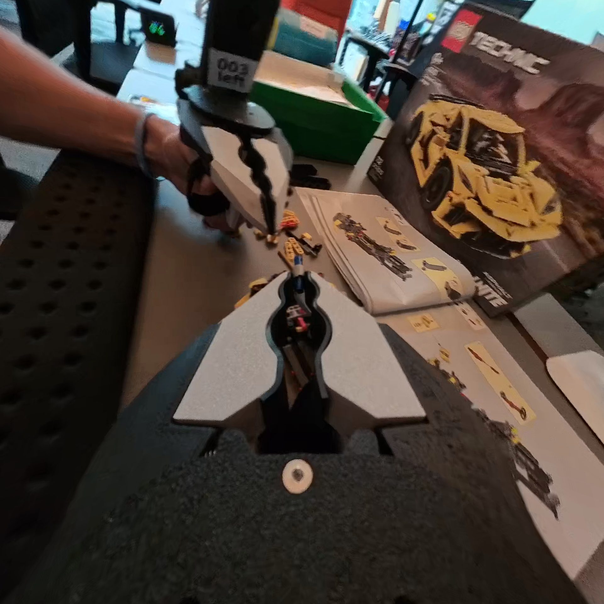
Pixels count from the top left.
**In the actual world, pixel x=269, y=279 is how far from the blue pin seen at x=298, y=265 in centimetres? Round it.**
16 centimeters.

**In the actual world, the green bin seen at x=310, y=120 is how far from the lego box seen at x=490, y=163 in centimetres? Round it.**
30 centimeters.

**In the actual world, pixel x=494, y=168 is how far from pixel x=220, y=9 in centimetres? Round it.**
37 centimeters.

